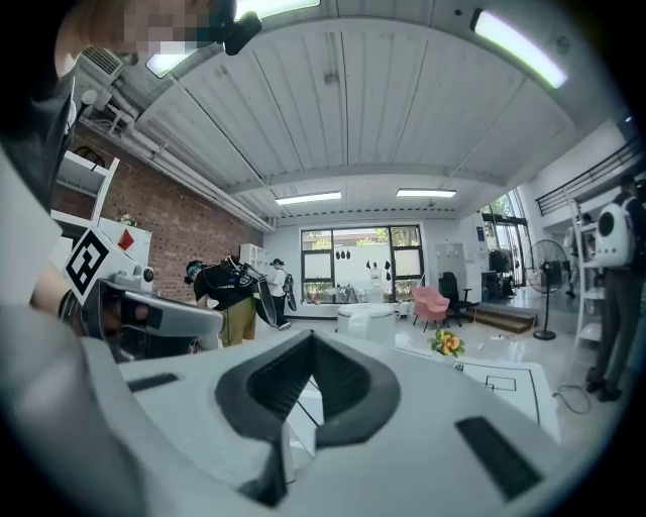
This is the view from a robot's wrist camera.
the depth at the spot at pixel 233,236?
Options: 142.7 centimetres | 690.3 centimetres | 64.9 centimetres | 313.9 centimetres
313.9 centimetres
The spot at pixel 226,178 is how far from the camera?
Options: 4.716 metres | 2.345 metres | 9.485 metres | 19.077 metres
2.345 metres
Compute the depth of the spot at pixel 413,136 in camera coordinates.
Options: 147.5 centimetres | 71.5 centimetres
147.5 centimetres
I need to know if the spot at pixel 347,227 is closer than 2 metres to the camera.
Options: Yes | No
No
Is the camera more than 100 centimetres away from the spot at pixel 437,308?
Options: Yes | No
Yes
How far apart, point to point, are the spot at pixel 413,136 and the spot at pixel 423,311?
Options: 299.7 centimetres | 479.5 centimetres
299.7 centimetres
